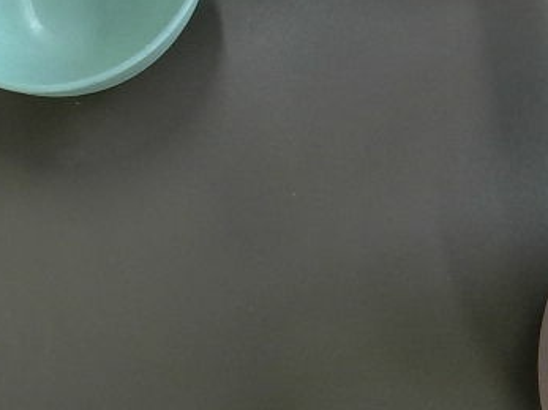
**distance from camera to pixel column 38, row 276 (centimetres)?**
Approximately 33.4 cm.

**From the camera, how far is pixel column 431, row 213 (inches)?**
Approximately 13.1 in.

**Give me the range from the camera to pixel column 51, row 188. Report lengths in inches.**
About 13.4 in.

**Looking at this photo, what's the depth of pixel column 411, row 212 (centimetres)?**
I'd say 33.4 cm.

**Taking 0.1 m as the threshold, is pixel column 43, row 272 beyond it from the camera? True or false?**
true

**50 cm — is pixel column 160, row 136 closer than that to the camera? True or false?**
true

